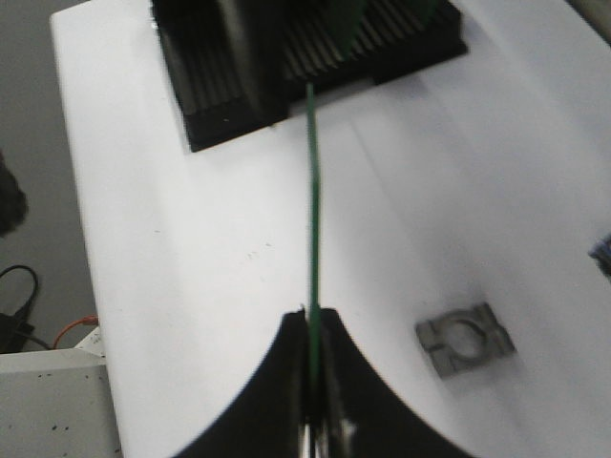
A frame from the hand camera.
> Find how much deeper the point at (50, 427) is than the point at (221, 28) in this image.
0.207m
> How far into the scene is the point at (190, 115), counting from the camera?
0.394m
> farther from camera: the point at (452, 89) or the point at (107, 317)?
the point at (452, 89)
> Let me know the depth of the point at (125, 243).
0.384m
